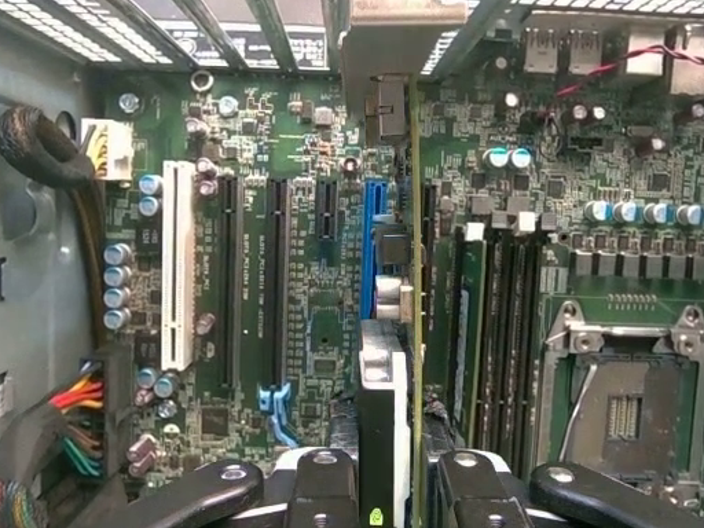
does the gpu located at <384, 421> exceed 10 inches in distance from the camera no
What is the depth value of pixel <102, 7>? Roughly is fine. around 6 inches
If I drew a straight line from the gpu located at <384, 421> to the motherboard located at <304, 323>, how long would it be? Roughly is fine. around 5 inches
Of the two, the motherboard located at <304, 323> and pixel <257, 486>, which one is farther back? the motherboard located at <304, 323>
